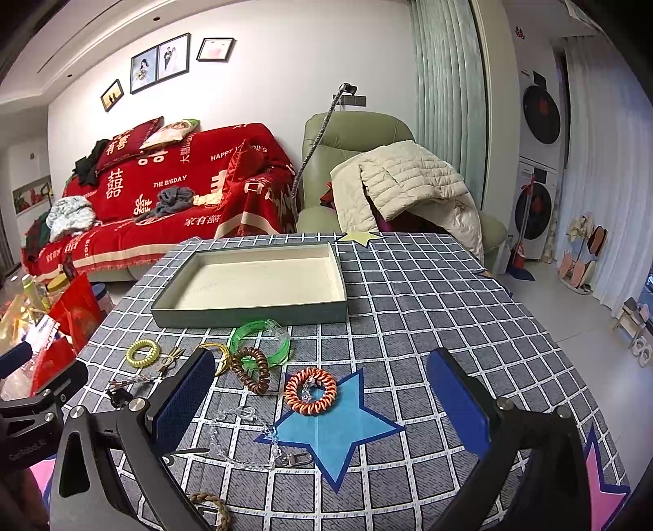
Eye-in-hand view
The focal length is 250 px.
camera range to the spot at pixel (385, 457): 17.4 centimetres
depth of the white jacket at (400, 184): 75.3 centimetres
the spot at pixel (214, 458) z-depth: 17.1 centimetres
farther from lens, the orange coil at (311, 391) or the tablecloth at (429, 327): the tablecloth
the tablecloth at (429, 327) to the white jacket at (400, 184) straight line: 58.4 centimetres
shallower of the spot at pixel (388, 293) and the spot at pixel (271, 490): the spot at pixel (271, 490)
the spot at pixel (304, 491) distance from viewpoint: 15.0 centimetres
